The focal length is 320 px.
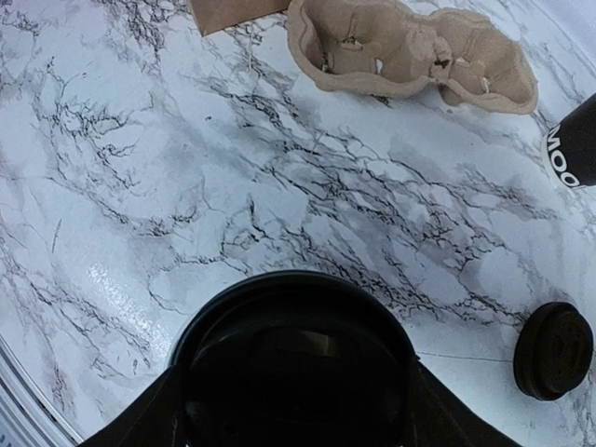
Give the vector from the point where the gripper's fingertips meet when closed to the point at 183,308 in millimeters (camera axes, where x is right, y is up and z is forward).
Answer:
(-76, -10, 118)

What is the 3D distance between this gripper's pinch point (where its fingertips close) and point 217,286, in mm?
132

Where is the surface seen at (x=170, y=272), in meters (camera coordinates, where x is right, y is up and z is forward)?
(-0.085, -0.036, 0.216)

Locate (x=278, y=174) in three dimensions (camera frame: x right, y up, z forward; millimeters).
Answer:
(-8, 33, 228)

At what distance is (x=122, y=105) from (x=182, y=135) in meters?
0.067

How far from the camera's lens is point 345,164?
231 millimetres

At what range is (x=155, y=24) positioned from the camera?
0.249 metres

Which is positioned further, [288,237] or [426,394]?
[288,237]

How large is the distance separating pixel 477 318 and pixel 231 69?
0.281 meters

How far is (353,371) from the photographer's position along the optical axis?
8.6cm

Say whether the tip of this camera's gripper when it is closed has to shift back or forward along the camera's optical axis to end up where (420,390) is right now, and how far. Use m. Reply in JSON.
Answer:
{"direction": "back", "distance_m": 0.017}

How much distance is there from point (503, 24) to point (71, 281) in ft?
1.652

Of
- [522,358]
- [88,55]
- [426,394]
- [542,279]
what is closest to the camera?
[426,394]

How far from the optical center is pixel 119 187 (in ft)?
0.734

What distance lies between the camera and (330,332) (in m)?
0.088

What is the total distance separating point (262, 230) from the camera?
0.222 metres

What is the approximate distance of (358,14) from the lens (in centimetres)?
22.0

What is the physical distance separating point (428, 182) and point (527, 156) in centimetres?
11.8

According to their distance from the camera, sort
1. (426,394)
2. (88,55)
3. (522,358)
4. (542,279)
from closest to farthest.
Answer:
(426,394) → (522,358) → (542,279) → (88,55)

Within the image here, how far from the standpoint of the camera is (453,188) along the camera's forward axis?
0.758ft

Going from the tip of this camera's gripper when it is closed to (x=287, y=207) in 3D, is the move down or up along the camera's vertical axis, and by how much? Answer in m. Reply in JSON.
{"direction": "up", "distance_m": 0.061}

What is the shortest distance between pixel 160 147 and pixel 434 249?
221 mm

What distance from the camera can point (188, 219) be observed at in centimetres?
22.2

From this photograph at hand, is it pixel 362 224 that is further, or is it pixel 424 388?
pixel 362 224

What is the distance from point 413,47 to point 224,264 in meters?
0.211

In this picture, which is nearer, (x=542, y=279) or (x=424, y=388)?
(x=424, y=388)

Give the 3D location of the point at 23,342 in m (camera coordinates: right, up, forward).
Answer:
(-0.235, -0.107, 0.201)
